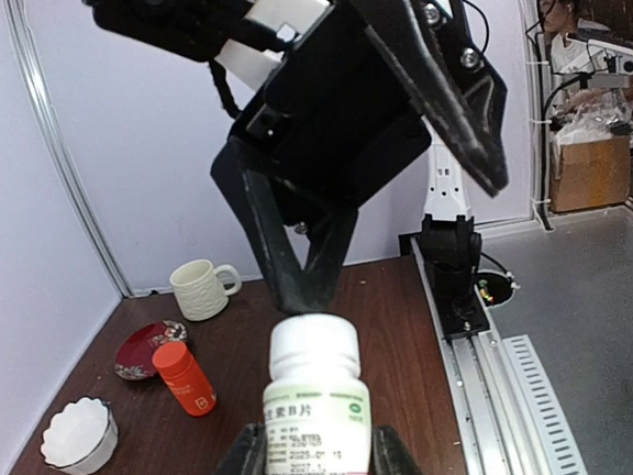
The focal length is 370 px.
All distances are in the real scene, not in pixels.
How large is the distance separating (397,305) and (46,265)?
0.72 meters

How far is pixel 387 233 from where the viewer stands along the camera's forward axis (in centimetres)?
76.2

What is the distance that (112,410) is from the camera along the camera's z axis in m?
0.50

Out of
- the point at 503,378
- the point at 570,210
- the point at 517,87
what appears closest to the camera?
the point at 503,378

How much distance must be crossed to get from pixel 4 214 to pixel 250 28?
0.74 metres

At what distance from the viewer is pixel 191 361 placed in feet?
1.48

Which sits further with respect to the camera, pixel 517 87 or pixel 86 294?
pixel 86 294

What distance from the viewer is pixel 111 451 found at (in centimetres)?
41.4

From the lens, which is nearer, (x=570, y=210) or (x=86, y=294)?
(x=570, y=210)

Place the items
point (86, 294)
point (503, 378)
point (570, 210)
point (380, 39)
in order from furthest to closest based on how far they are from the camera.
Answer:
point (86, 294), point (570, 210), point (503, 378), point (380, 39)

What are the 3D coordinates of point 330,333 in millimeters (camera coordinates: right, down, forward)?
(4, 26, 97)

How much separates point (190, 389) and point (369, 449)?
43.6 centimetres

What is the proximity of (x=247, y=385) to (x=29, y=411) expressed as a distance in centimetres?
45.4

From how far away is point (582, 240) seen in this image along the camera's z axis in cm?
59.9

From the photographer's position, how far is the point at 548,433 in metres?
0.32

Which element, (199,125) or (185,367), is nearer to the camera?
(185,367)

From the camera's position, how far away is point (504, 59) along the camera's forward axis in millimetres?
581

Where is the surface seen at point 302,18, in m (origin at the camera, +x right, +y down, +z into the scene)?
(-0.005, -0.085, 0.127)

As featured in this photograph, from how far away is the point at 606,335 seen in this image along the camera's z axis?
40.0 centimetres

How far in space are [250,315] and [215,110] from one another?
39.8cm

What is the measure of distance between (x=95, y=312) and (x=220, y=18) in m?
0.86

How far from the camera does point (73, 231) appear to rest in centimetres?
75.2

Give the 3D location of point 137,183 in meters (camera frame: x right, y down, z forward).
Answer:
(-0.400, -0.125, 0.761)
